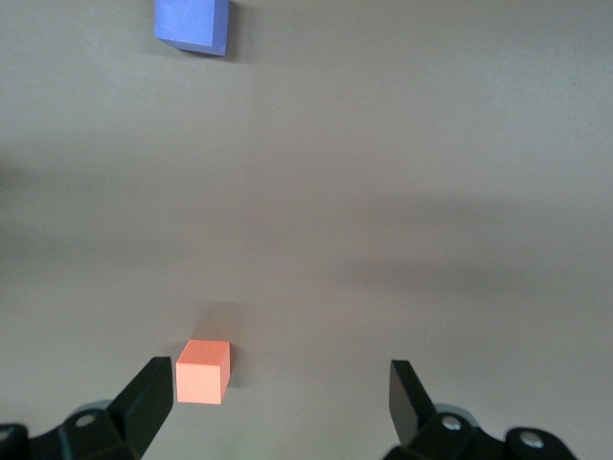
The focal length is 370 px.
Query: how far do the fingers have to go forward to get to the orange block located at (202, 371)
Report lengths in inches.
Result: about 12.5 inches
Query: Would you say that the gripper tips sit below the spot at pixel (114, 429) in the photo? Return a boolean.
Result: false
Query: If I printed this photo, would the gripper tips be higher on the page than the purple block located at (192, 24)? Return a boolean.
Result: false
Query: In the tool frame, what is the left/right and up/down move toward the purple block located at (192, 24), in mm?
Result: left: 106 millimeters and up: 245 millimeters
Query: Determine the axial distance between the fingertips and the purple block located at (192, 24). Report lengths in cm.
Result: about 24.2 centimeters
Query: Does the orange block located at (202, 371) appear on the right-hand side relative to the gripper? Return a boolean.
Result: false
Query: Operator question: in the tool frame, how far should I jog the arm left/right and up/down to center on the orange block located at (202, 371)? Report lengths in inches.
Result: left: 5.1 inches and down: 6.5 inches
